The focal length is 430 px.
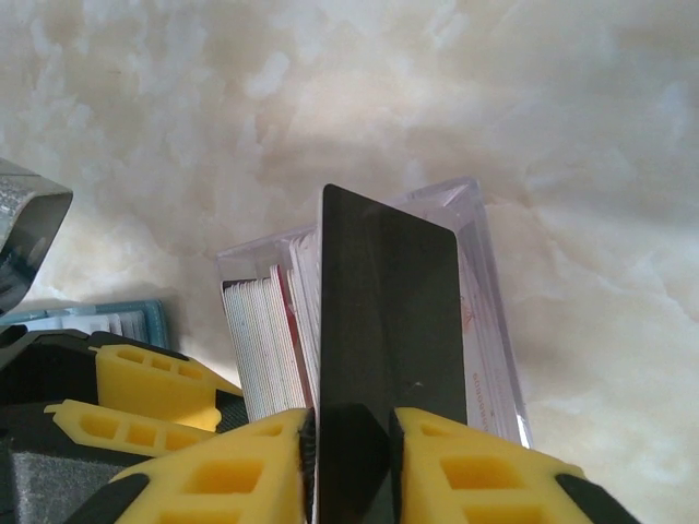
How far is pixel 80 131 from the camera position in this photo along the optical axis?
0.829 feet

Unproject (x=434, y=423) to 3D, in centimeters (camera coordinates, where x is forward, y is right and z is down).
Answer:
(8.1, 1.6, 2.9)

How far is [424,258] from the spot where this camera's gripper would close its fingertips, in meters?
0.049

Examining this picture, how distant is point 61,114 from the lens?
10.17 inches

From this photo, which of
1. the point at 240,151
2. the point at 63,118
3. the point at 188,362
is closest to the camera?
the point at 188,362

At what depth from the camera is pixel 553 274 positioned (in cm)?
15.5

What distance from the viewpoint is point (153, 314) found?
226 millimetres

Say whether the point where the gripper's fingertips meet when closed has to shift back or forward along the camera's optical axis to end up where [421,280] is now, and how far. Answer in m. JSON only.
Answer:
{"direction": "forward", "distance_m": 0.021}

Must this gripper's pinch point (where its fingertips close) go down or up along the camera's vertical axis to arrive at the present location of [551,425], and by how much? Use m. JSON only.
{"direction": "down", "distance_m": 0.024}

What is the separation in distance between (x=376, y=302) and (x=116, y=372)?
116 mm

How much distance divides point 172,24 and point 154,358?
0.168m

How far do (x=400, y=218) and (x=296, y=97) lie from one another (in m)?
0.109

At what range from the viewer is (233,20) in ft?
0.667

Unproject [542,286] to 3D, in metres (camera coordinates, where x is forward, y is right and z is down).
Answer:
(0.156, 0.070, 0.007)

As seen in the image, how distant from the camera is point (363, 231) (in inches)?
3.97

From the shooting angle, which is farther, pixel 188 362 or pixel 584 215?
pixel 188 362

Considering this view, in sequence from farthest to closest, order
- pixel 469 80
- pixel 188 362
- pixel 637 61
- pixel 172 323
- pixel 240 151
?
pixel 172 323 → pixel 240 151 → pixel 188 362 → pixel 469 80 → pixel 637 61

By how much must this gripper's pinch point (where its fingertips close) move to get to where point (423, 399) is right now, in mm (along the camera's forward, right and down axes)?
(14, 18, -2)

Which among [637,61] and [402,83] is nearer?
[637,61]

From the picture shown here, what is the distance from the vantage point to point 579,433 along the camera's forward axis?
0.155 meters

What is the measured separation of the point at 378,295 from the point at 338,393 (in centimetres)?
2.5

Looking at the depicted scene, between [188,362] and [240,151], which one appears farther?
[240,151]

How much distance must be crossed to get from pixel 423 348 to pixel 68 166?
255 mm

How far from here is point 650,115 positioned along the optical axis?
13.9 cm

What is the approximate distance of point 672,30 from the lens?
0.445 feet

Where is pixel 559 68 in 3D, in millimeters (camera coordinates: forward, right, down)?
(149, 74, -70)

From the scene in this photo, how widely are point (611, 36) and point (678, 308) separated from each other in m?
0.093
